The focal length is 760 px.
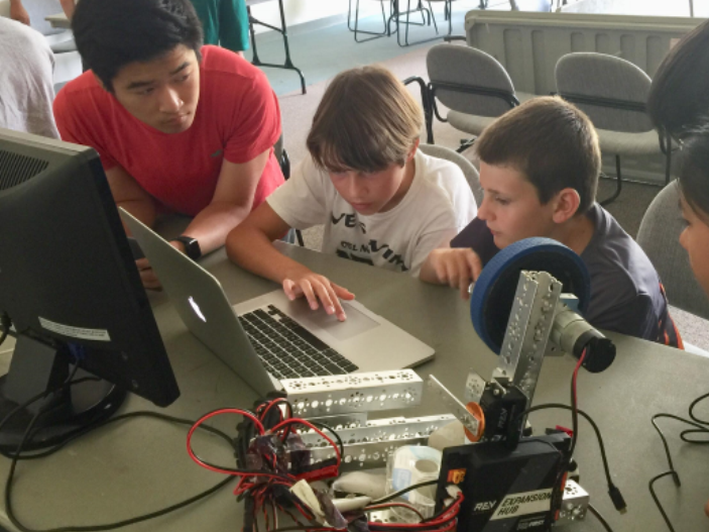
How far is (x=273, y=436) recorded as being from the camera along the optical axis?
2.75ft

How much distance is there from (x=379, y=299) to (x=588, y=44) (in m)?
2.00

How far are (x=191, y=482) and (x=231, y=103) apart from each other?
0.98 meters

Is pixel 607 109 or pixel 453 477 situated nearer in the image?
pixel 453 477

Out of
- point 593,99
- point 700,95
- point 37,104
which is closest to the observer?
point 700,95

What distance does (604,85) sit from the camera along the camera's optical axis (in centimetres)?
258

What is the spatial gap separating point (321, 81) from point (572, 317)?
5158 millimetres

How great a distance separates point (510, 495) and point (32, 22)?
5255mm

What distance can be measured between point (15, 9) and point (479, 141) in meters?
3.74

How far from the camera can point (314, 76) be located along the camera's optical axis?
5.76 metres

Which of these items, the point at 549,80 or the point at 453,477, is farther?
the point at 549,80

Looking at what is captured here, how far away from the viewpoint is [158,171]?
173cm

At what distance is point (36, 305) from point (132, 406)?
21cm

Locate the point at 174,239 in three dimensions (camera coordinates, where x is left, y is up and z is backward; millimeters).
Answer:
(371, 55, -1599)

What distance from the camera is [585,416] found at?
0.95m

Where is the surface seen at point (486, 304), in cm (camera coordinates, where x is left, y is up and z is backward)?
(-13, -4, -71)

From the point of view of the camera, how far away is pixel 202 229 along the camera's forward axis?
1.59 m

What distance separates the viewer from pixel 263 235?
1.55 metres

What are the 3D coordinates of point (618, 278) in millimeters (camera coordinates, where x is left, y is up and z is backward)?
(-413, -19, -1154)

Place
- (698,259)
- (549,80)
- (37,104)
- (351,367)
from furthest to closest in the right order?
(549,80), (37,104), (351,367), (698,259)

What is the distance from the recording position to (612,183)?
3432 millimetres

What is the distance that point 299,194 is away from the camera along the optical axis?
5.28ft

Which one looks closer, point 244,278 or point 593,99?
point 244,278
